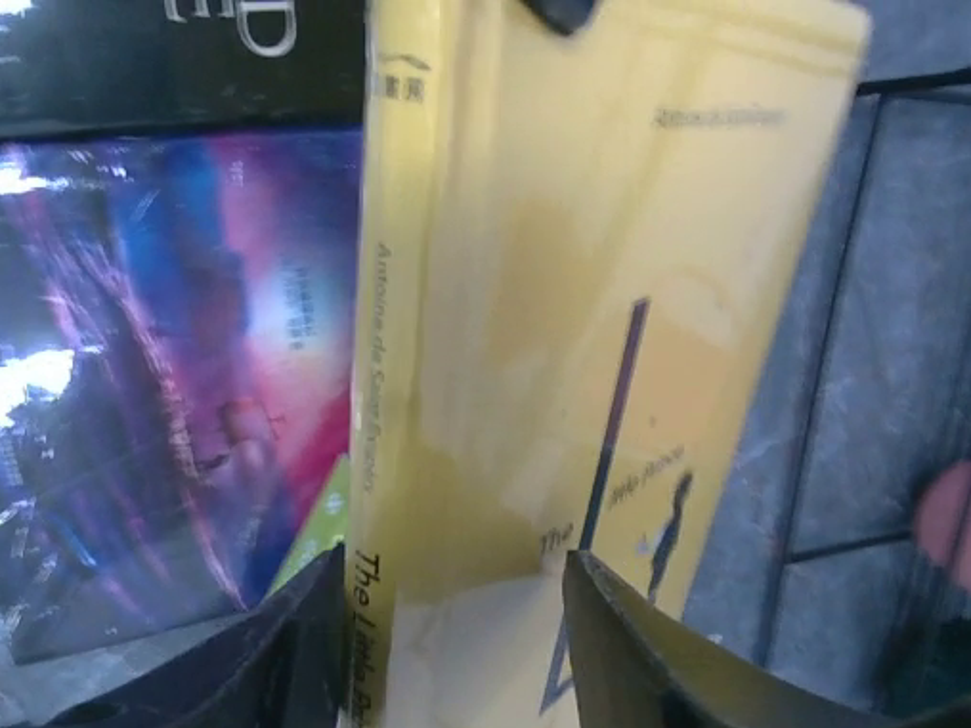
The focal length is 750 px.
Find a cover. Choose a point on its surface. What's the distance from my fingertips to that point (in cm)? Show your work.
Where the fingertips would meet: at (457, 564), depth: about 14.9 cm
Cover: at (119, 314), depth: about 20.9 cm
Forward = object depth - fingertip depth = 20.9 - 14.9 = 6.0 cm
Right of the fingertips: about -9.6 cm
Down from the fingertips: about -6.2 cm
Total distance = sqrt(forward^2 + right^2 + down^2) = sqrt(6.0^2 + (-9.6)^2 + (-6.2)^2) = 12.9 cm
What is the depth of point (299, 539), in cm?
22.8
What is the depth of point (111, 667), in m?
0.264
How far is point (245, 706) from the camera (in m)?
0.078
